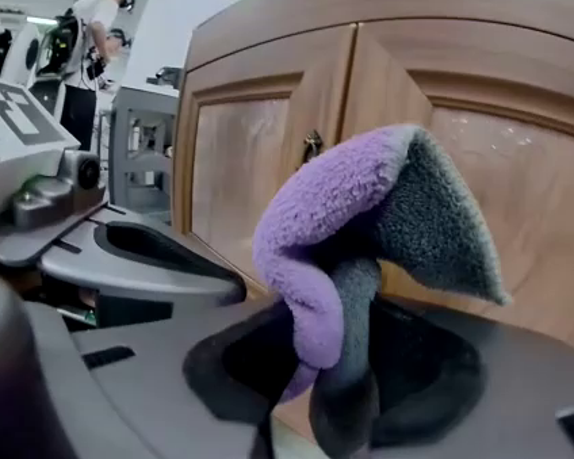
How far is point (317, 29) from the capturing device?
10.7cm

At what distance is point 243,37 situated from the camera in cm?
15.9

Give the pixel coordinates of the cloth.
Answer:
[339, 214]

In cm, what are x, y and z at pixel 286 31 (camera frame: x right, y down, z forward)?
(-1.0, -16.1, 12.4)

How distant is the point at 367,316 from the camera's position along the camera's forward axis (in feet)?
0.275

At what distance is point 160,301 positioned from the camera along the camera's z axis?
8.8 centimetres

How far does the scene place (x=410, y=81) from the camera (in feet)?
0.261

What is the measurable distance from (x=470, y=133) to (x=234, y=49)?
9.18 inches

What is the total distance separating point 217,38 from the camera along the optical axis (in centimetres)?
18.8

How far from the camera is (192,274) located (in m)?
0.111

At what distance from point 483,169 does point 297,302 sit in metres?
0.113

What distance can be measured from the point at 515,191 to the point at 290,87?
0.169 m

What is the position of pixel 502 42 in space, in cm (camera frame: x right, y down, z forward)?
(10.5, -9.3, 3.8)

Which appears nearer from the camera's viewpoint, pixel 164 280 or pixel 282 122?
pixel 164 280

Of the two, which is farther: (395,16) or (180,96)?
(180,96)

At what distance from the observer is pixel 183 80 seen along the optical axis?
10.07 inches

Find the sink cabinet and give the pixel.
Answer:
(555, 194)

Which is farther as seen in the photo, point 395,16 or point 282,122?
point 282,122

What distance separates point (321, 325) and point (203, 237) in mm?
244
